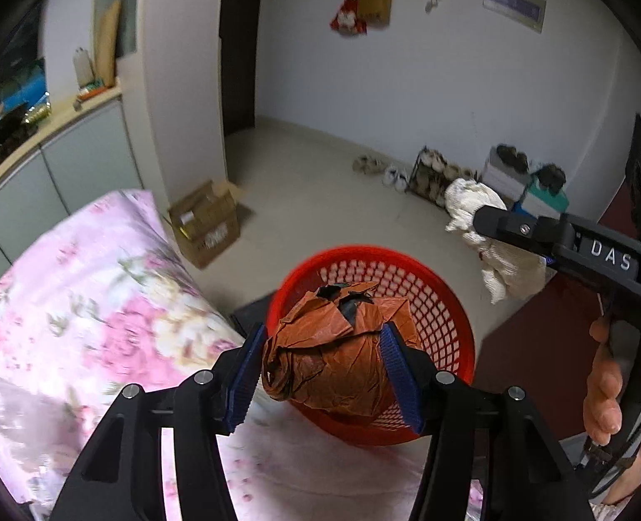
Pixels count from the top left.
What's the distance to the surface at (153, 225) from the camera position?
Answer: 12.1 in
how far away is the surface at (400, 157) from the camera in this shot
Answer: 67.0 in
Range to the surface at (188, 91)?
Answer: 26.4 in
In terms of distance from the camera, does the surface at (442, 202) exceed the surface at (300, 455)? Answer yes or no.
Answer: yes
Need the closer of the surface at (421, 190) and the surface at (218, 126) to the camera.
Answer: the surface at (218, 126)
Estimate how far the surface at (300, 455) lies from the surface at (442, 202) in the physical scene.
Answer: 64.3 in
